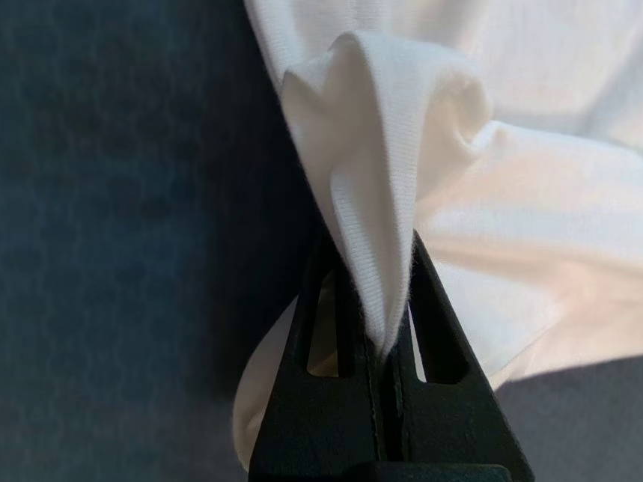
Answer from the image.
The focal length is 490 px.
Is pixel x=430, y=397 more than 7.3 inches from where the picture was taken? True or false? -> false
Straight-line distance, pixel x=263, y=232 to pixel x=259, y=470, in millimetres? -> Close to 51 millimetres.
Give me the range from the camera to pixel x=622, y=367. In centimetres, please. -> It's about 21 centimetres away.
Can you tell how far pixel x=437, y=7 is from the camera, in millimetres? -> It's roughly 116 millimetres from the lens.
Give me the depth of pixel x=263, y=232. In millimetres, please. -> It's 107 millimetres away.
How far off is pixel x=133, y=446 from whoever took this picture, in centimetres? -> It's about 10 centimetres away.
